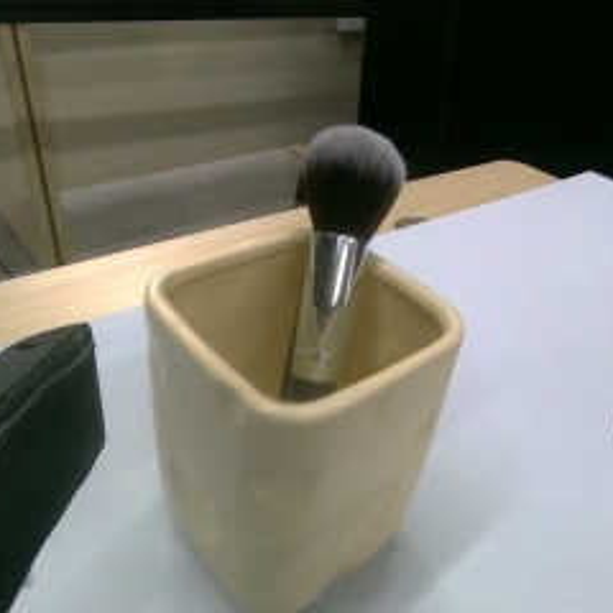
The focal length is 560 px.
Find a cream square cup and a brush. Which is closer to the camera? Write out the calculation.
Cream square cup: pixel (289, 476), depth ≈ 14.6 cm
Brush: pixel (353, 167), depth ≈ 18.1 cm
Depths: 14.6 < 18.1
Closer to the camera: cream square cup
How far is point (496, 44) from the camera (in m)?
1.26
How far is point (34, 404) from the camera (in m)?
0.07
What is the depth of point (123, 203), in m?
1.55
